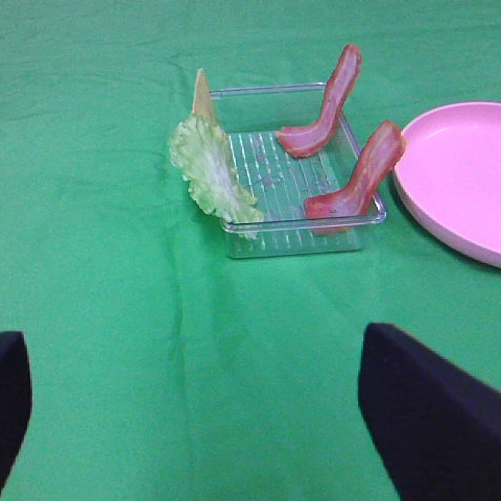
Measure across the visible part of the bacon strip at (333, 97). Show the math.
Actual size ≈ 10.8 cm
Endpoints: (289, 153), (360, 64)
Size in the image = √((360 - 289)² + (153 - 64)²) = 114 px
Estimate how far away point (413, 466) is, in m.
0.097
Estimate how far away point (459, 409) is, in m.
0.082
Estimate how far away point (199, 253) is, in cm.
45.4
